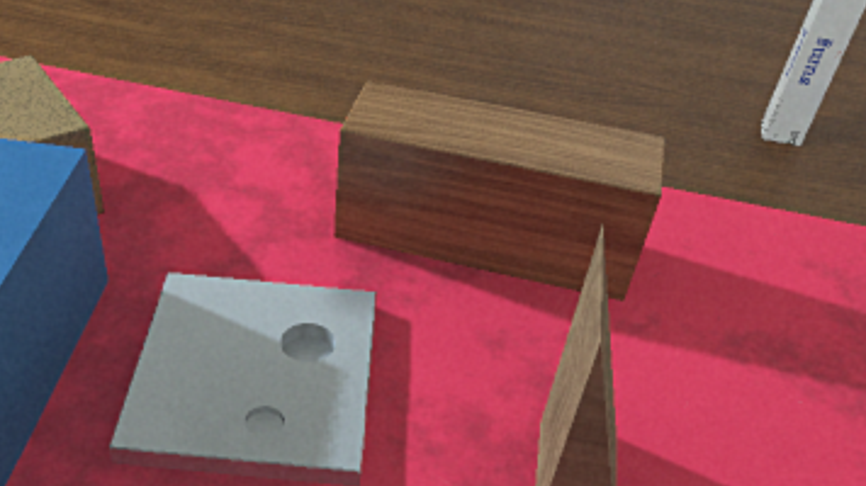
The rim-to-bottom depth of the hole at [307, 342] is 0.7 centimeters.
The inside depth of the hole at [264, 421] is 0.3 centimeters.
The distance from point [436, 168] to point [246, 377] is 10.9 centimeters.
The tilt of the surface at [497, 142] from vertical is 90 deg.
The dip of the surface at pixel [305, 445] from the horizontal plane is 0 deg.
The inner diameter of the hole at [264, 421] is 1.3 centimeters.
